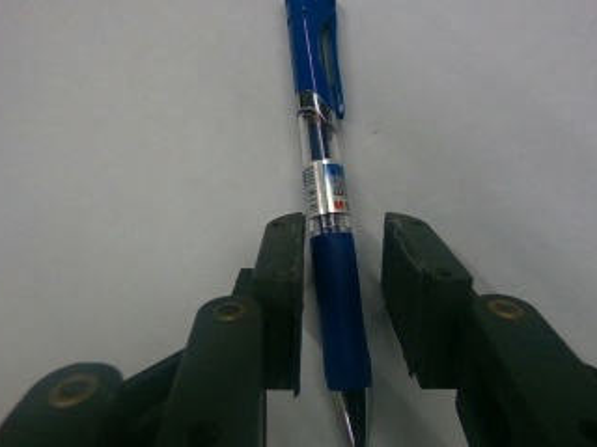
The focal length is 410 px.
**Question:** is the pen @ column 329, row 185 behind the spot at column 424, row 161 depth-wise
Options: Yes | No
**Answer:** No

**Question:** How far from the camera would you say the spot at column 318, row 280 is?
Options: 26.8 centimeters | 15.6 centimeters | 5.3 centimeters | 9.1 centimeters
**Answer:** 9.1 centimeters

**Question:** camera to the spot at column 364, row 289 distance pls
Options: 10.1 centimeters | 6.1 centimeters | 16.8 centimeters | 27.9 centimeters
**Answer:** 10.1 centimeters

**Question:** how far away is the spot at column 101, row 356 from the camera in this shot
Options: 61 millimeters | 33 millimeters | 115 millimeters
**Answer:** 115 millimeters

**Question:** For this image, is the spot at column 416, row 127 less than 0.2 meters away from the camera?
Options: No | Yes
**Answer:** Yes

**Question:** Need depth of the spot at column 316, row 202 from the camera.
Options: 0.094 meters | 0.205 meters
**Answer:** 0.094 meters

